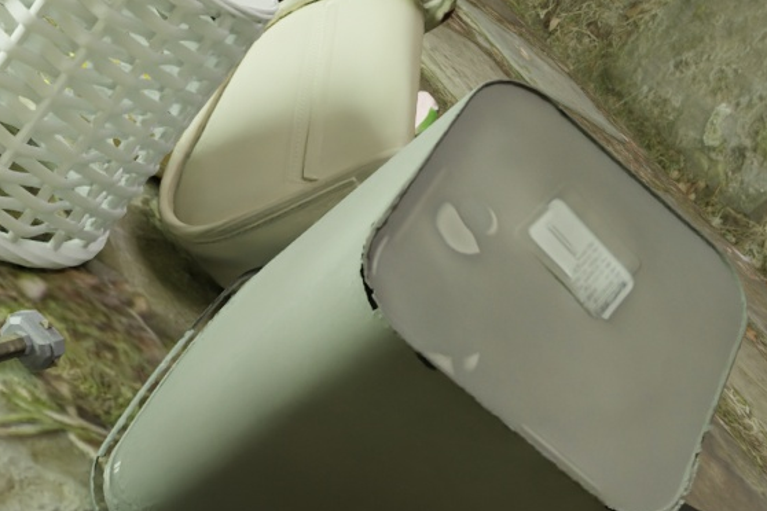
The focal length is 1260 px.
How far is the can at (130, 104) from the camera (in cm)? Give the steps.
Endpoints: (45, 112), (199, 112)
Physical size ≈ 10.6 cm
Size in the image = 199 - 45 = 154 px
Depth = focal length · physical size / size in the image = 1260 · 10.6 / 154 = 86.7 cm
